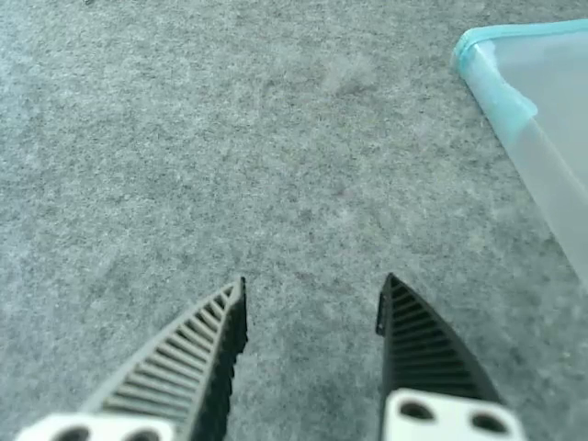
How far into the scene is the surface at x=575, y=333, counting from the camera (cm)? Reply in plain English. Answer: Maybe 16.4 centimetres.
At what distance from the camera does the pouch seen at x=528, y=101 appear (cm)? Reply in plain English. Answer: That's 21.2 centimetres.
please estimate depth for the surface at x=413, y=414
(Unit: cm) Reply in plain English. Answer: Close to 8.1 centimetres.
From the viewpoint of this shot, is the surface at x=220, y=111 under 45 centimetres away? Write 1 for yes and 0 for no. Answer: 1
please estimate depth for the surface at x=482, y=172
(Unit: cm) Reply in plain English. Answer: Approximately 20.2 centimetres.
Estimate the distance that separates the pouch seen at x=528, y=101 and the surface at x=575, y=333. (Unit: cm) Reply in plain English. Answer: 11.7 centimetres
